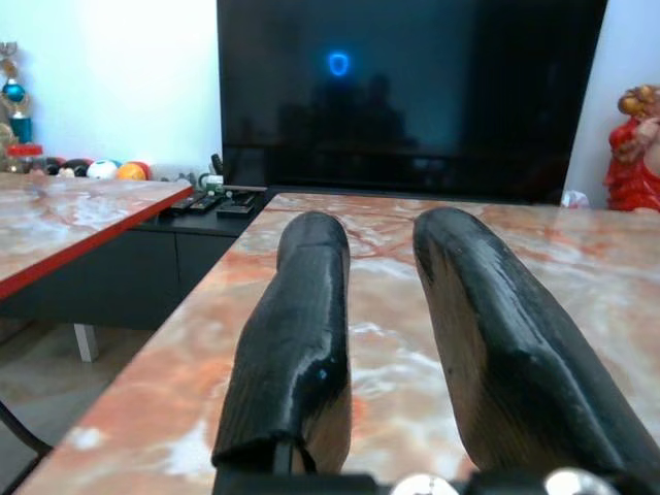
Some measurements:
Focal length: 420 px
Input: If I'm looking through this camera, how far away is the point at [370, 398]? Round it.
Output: Approximately 30 centimeters.
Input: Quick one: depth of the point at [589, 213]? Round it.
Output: Close to 90 centimeters.
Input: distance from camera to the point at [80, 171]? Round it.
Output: It's roughly 142 centimeters from the lens.
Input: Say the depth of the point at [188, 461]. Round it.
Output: Around 24 centimeters.
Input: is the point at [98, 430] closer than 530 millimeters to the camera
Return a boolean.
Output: true
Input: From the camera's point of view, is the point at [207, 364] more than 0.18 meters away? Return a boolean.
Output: true
